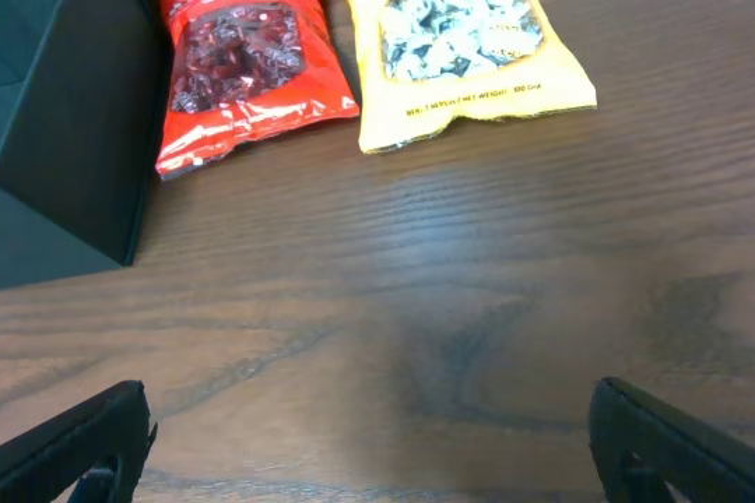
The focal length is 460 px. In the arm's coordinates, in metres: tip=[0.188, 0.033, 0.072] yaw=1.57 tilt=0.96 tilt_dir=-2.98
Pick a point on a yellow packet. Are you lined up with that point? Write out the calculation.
Yellow packet: at (460, 57)
Going straight down, the gripper lands at: (412, 453)
Error right in the image ≈ 0.034 m
Error up in the image ≈ 0.175 m
Image right, in the arm's axes = (cos(yaw), sin(yaw)) = (cos(1.57), sin(1.57)) = (0.001, 1.000)
Image up, in the arm's axes = (-sin(yaw), cos(yaw)) = (-1.000, 0.001)
Move = error right · image right + error up · image up = 0.034 · (0.001, 1.000) + 0.175 · (-1.000, 0.001) = (-0.175, 0.034) m
Goal = tip + move = (0.188, 0.033) + (-0.175, 0.034) = (0.013, 0.067) m
Length of the move = √((-0.175)² + 0.034²) = 0.178 m
Lined up (within 0.02 m)? 0.178 ≥ 0.02, so no
